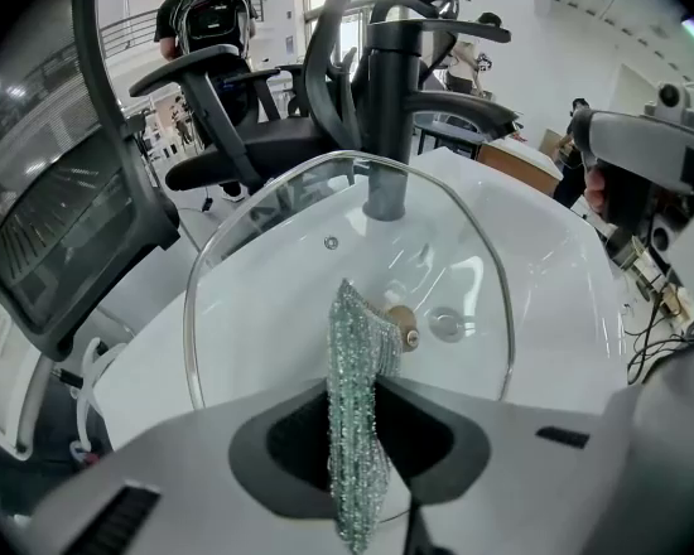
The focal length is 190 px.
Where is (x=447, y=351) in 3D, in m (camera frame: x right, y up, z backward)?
(0.136, -0.100, -0.229)

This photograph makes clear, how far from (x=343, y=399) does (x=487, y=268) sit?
1.148 feet

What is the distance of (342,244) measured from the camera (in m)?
0.178

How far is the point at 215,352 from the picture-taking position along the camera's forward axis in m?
0.114

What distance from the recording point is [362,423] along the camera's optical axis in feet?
0.262

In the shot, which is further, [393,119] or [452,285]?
[452,285]

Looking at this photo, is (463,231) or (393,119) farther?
(463,231)

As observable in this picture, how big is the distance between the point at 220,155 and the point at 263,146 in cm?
10.3

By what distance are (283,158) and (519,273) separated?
56.9 cm

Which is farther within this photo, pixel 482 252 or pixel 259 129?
pixel 259 129

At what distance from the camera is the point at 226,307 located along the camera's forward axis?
5.26 inches

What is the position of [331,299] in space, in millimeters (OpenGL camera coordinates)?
(-12, -17, -146)

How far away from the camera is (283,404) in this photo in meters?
0.069

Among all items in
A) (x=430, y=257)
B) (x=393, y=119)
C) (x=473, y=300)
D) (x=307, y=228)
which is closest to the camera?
(x=393, y=119)

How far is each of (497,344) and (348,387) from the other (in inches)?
10.40

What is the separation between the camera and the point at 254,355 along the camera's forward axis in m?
0.118

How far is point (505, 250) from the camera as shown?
1.012 feet

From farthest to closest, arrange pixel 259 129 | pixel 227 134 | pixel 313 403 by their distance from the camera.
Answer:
pixel 259 129
pixel 227 134
pixel 313 403

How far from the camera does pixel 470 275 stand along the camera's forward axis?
298 millimetres

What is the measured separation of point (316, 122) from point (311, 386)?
19.53 inches

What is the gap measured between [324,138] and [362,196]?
303 mm

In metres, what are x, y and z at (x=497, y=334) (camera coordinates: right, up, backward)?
(0.227, -0.085, -0.234)

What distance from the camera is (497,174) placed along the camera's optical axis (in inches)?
12.48
